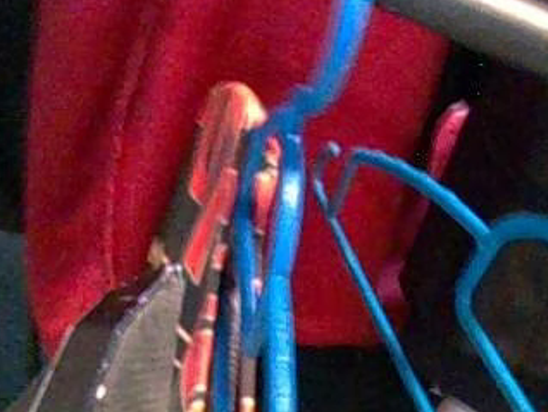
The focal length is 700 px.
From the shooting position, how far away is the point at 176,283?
4.32 inches

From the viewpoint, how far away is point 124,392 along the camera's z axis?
3.39 inches

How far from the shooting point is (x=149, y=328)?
9.7 centimetres

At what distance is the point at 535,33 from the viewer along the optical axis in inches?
5.39
